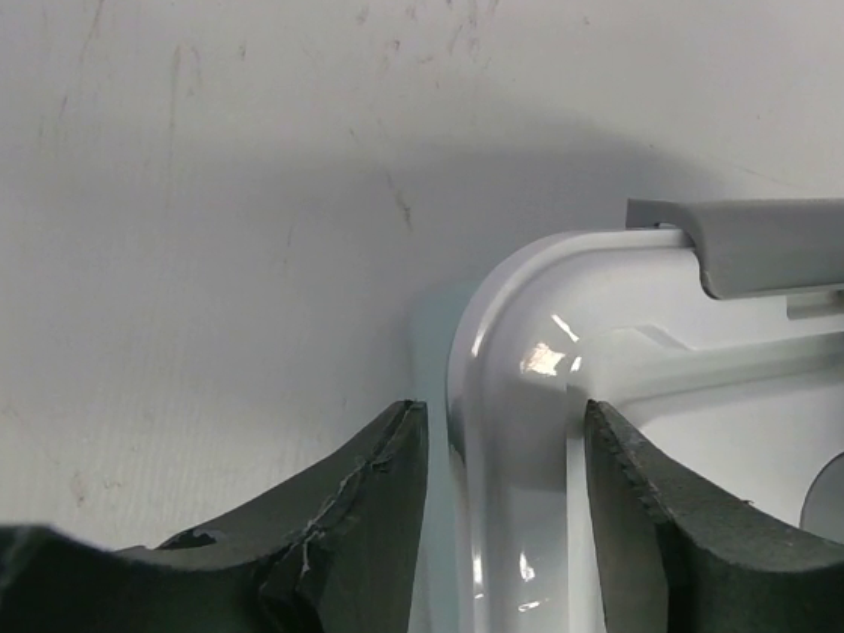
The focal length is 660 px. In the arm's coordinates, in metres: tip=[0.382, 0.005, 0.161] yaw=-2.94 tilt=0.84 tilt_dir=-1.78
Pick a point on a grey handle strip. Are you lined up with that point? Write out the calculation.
Grey handle strip: at (776, 246)
Where the gripper would land if it went straight down: (492, 412)
Gap right in the picture ≈ 0.066 m
Gap up in the picture ≈ 0.038 m
Picture right, in the arm's axes = (cos(yaw), sin(yaw)) = (cos(-2.94), sin(-2.94)) = (-0.980, -0.200)
Picture up, in the arm's axes = (-sin(yaw), cos(yaw)) = (0.200, -0.980)
Move = gap right · picture right + gap up · picture up = 0.066 · (-0.980, -0.200) + 0.038 · (0.200, -0.980) = (-0.057, -0.050) m
Goal = tip + move = (0.382, 0.005) + (-0.057, -0.050) = (0.325, -0.045) m
Distance to move = √((-0.057)² + (-0.050)²) = 0.076 m
Lined up (within 0.02 m)? 0.076 ≥ 0.02, so no
